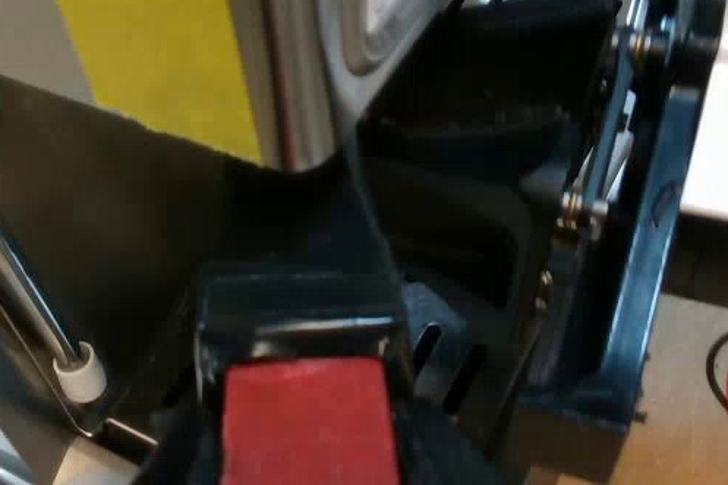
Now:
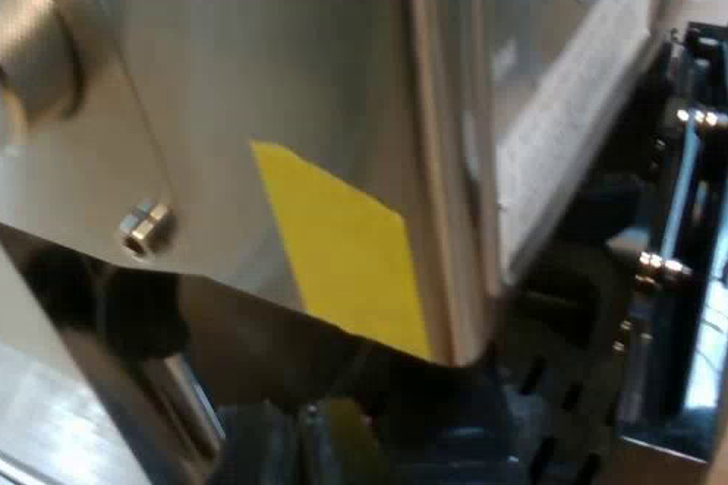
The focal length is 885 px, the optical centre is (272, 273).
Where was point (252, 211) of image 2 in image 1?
out of view
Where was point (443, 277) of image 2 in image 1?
[273, 18]
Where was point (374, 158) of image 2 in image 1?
out of view
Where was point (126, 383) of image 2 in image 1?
out of view
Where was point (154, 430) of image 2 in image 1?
out of view
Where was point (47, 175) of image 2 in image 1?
out of view
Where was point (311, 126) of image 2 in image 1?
out of view
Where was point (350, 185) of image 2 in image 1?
out of view
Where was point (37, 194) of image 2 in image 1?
out of view
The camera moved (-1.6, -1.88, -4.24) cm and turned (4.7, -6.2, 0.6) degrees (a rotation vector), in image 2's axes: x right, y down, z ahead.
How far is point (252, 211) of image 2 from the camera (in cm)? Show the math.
Match in image 1: out of view, so can't triangulate
Depth ≈ 14.6 cm
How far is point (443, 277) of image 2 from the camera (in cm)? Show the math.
Match in image 1: (273, 18)
Lens distortion: small
Corrected for the turn = (273, 18) rotated by (-4.7, 6.2, -0.6) degrees = (366, 93)
Parallax in y = 93 − 277 = -184 px
Pixels from centre = 93 − 273 = -180 px
Depth = (focal length × move down − pixels from centre × move ahead) ÷ parallax = (885 × (-1.88) − (-180) × (-4.24)) ÷ (-184) = (-1663.8 − 763.2) ÷ (-184) = -2427 ÷ (-184) = 13.2 cm
